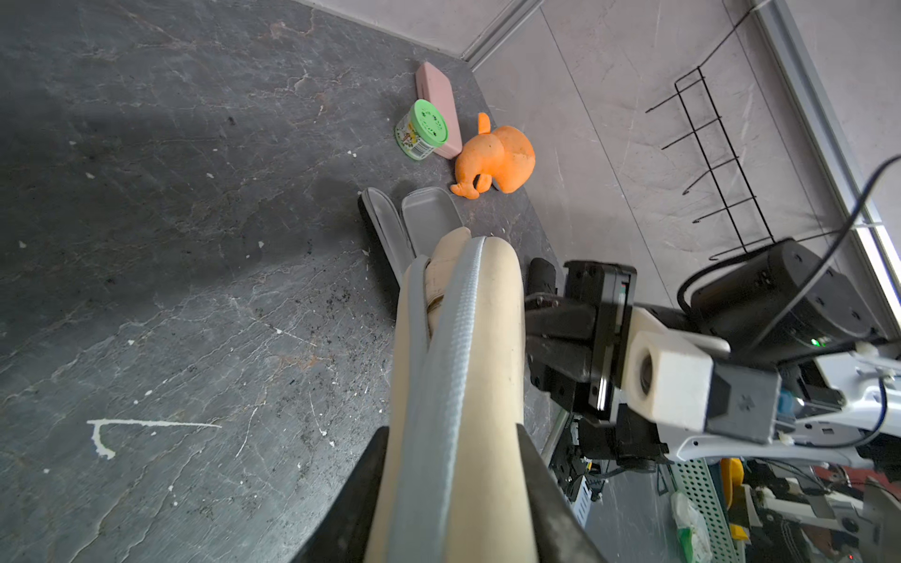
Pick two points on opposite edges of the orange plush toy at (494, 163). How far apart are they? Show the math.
True span ~ 14.0 cm
Opposite edges: (480, 192), (513, 127)
Span in pixels = sqrt((513 - 480)**2 + (192 - 127)**2) = 73 px
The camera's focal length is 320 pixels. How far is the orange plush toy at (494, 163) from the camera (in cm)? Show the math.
Distance from the camera = focal length * true span / span in pixels = 320 * 14.0 / 73 = 61.4 cm
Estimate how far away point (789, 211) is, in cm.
56.8
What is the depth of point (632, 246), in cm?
73.4
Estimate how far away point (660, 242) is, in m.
0.699
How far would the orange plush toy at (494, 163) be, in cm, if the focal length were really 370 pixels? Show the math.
Distance from the camera = focal length * true span / span in pixels = 370 * 14.0 / 73 = 71.0 cm
